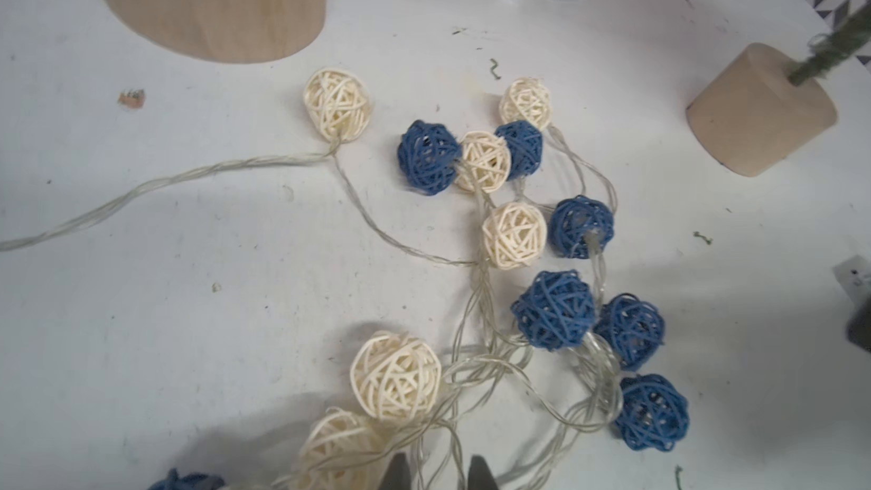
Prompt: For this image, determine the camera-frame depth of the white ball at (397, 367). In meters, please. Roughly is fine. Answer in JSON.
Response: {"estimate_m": 0.12}

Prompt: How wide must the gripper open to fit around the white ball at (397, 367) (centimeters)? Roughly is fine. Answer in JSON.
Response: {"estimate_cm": 3}

